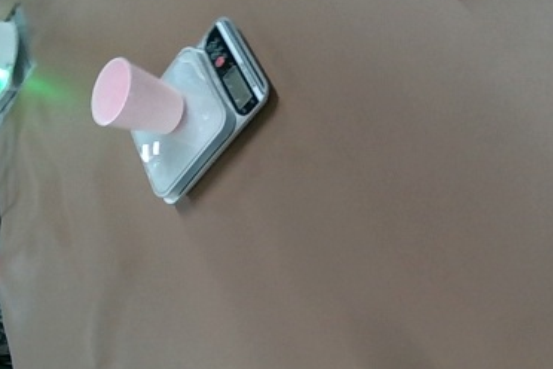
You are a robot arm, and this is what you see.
The pink cup appears at a camera distance of 0.615 meters.
The estimated width of the pink cup is 0.064 meters.
The object referred to as the pink cup is roughly 0.102 meters long.
